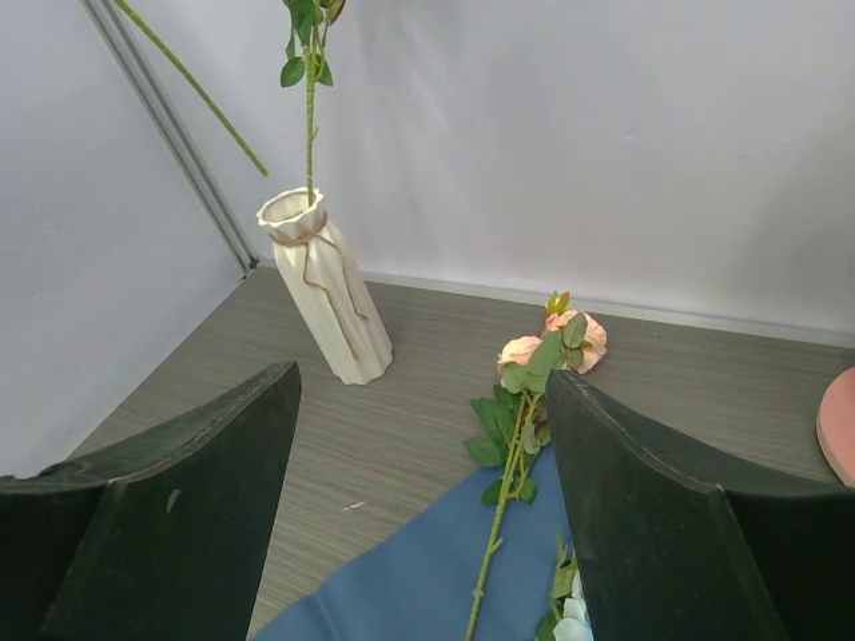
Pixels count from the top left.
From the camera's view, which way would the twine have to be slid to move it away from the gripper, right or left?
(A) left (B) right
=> A
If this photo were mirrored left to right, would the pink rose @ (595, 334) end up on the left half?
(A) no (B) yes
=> B
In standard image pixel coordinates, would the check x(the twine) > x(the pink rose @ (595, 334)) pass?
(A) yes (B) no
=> B
